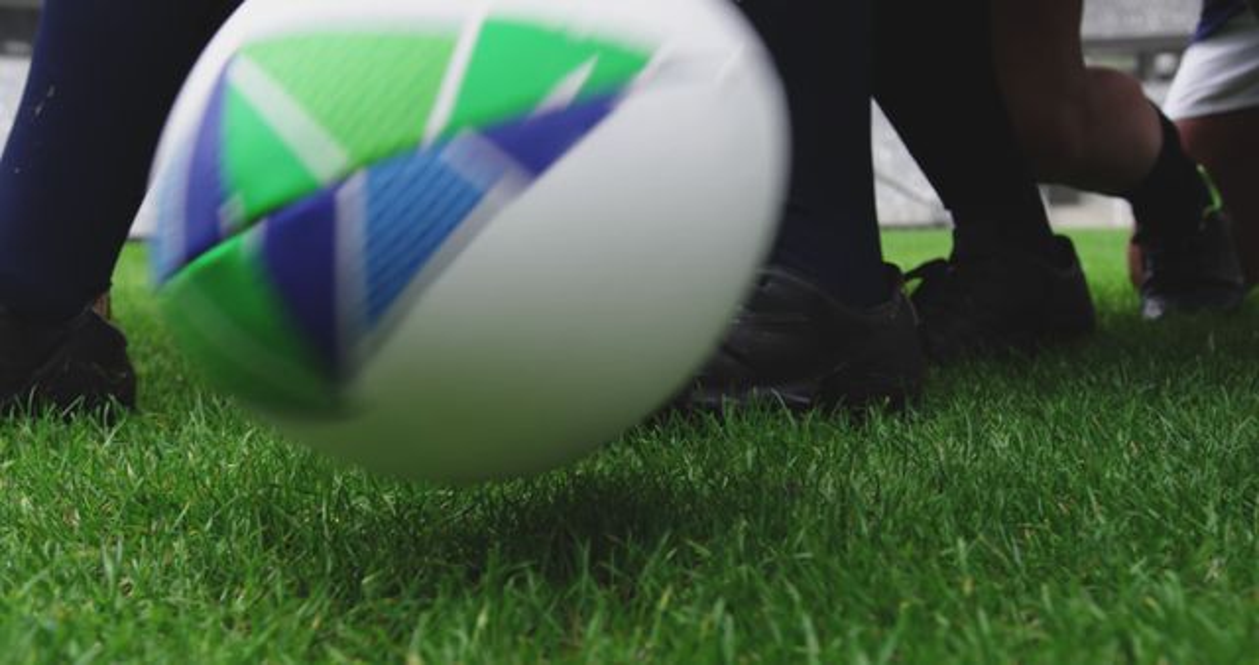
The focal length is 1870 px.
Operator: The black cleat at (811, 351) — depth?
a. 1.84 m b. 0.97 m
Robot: a
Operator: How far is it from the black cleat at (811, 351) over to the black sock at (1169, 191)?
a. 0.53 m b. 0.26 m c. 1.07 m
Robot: c
